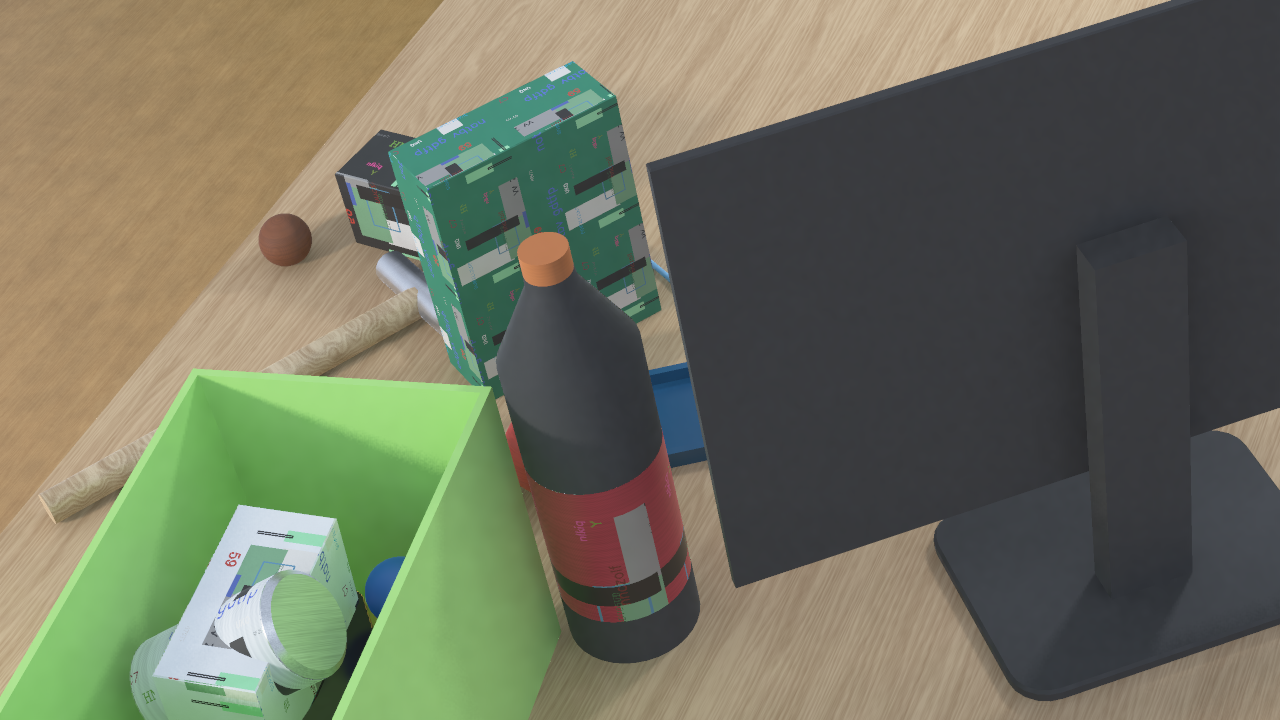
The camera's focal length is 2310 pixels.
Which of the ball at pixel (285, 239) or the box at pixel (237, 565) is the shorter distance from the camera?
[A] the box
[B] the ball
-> A
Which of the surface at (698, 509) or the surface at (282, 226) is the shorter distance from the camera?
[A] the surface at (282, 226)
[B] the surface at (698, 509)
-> B
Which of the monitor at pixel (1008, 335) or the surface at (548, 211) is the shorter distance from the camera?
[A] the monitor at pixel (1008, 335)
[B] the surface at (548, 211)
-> A
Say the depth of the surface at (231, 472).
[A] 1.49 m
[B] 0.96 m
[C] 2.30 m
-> A
